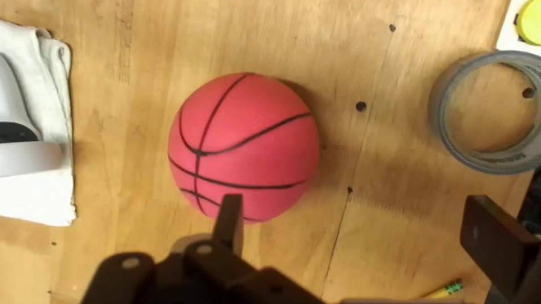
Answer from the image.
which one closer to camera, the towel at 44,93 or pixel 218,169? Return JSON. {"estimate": "pixel 218,169"}
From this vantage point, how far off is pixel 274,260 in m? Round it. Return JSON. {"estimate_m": 0.41}
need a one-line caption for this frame A red ball with black lines sits on a wooden table near a roll of tape and a white cloth.
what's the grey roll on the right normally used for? taping things together
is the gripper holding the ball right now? no, it's not gripped
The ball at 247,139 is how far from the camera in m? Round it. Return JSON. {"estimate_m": 0.26}
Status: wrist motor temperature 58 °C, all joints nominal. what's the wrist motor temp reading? The wrist motor is at 58 °C.
